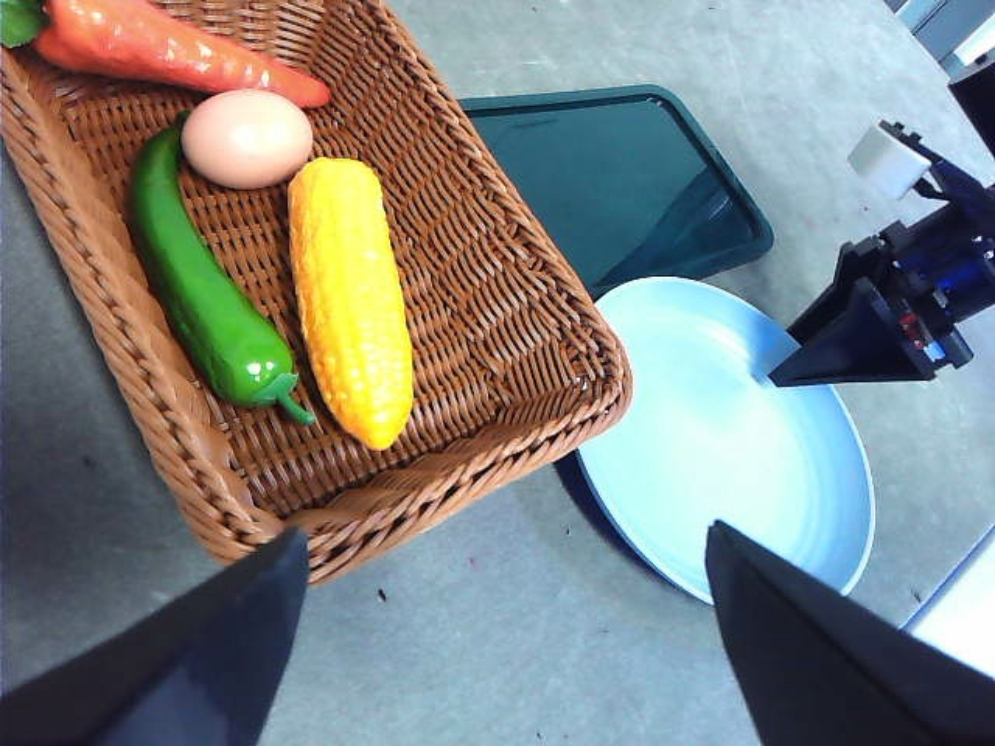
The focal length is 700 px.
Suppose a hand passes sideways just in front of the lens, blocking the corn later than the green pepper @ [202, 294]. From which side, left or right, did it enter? left
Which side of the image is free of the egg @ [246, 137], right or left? right
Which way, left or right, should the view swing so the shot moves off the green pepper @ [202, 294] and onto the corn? right
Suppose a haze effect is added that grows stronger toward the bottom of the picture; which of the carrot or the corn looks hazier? the corn
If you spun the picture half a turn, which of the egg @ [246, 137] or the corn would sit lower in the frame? the egg
